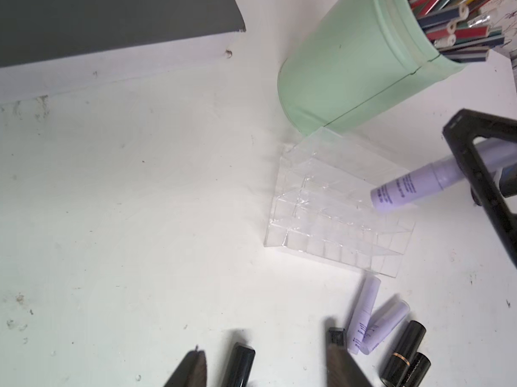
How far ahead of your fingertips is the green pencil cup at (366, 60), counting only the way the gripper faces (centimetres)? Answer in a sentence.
Counting only the direction the gripper points, the green pencil cup at (366, 60) is ahead of the jaw tips by 17.7 centimetres.
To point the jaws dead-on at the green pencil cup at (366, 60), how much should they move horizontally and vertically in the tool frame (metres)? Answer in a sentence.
Aligning the claw with the green pencil cup at (366, 60) in the tool frame takes 0.074 metres to the right and 0.079 metres up.
